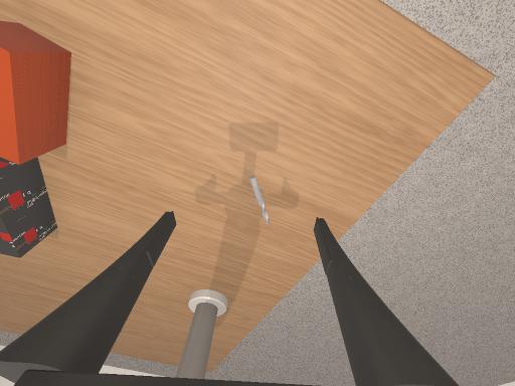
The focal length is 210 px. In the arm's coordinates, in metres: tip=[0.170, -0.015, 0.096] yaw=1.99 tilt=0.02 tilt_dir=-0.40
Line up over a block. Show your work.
Block: pixel (31, 93)
Where the gripper would land: (257, 137)
Gap right in the image ~ -0.226 m
Gap up in the image ~ 0.053 m
Image right, in the arm's axes = (cos(yaw), sin(yaw)) = (cos(1.99), sin(1.99)) = (-0.407, 0.913)
Image up, in the arm's axes = (-sin(yaw), cos(yaw)) = (-0.913, -0.407)
Move = gap right * image right + gap up * image up = -0.226 * (-0.407, 0.913) + 0.053 * (-0.913, -0.407) = (0.044, -0.228) m
Goal = tip + move = (0.170, -0.015) + (0.044, -0.228) = (0.214, -0.243) m
Length of the move = sqrt(0.044**2 + (-0.228)**2) = 0.232 m
Lined up before the move (within 0.02 m)? 0.232 >= 0.02, so no
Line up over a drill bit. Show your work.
Drill bit: pixel (259, 197)
Where the gripper would land: (257, 137)
Gap right in the image ~ 0.005 m
Gap up in the image ~ -0.089 m
Image right, in the arm's axes = (cos(yaw), sin(yaw)) = (cos(1.99), sin(1.99)) = (-0.407, 0.913)
Image up, in the arm's axes = (-sin(yaw), cos(yaw)) = (-0.913, -0.407)
Move = gap right * image right + gap up * image up = 0.005 * (-0.407, 0.913) + (-0.089) * (-0.913, -0.407) = (0.079, 0.041) m
Goal = tip + move = (0.170, -0.015) + (0.079, 0.041) = (0.249, 0.026) m
Length of the move = sqrt(0.079**2 + 0.041**2) = 0.089 m
Lined up before the move (within 0.02 m)? 0.089 >= 0.02, so no
